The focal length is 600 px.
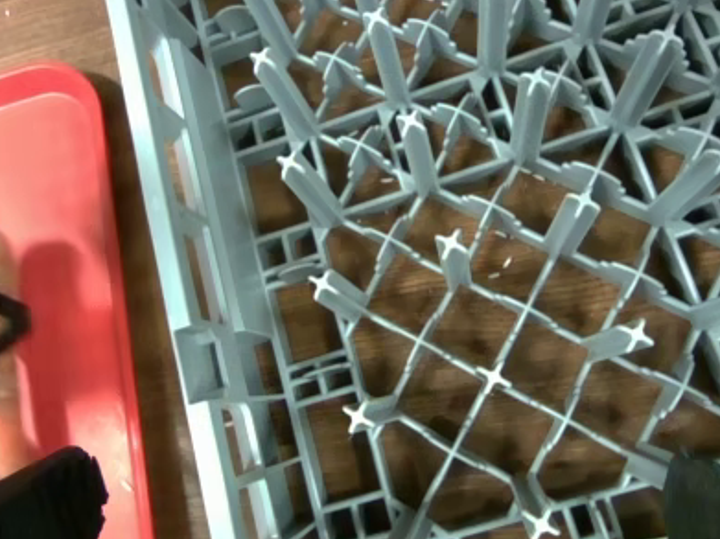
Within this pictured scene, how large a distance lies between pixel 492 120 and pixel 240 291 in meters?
0.157

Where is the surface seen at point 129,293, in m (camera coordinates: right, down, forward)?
(-0.133, 0.014, 0.352)

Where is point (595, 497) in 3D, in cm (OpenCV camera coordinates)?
(10.9, 10.6, 27.4)

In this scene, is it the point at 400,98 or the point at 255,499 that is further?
the point at 400,98

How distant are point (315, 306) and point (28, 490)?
25.0 cm

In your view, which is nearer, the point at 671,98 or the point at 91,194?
the point at 671,98

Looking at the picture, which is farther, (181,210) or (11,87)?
(11,87)

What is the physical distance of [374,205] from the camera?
12.38 inches

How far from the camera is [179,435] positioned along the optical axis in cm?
33.0

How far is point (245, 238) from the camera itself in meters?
0.316

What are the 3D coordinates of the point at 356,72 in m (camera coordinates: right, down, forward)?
(-0.002, -0.106, 0.319)

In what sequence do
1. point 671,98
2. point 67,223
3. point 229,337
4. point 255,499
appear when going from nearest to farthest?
point 255,499, point 229,337, point 671,98, point 67,223

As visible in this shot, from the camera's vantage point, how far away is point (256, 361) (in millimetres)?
295

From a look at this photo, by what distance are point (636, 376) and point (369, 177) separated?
0.170 metres

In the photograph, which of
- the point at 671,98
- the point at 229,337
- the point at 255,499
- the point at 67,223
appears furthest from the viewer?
the point at 67,223

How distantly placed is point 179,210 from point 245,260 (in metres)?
0.060

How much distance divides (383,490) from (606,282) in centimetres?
15.1

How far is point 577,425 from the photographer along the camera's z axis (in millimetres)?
264

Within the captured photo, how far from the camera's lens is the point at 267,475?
26.0cm

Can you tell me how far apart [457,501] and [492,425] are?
0.040m

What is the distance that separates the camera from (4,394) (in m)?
0.321

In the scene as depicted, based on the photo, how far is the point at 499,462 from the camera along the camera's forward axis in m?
0.293

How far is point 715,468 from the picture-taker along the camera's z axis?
0.082 m
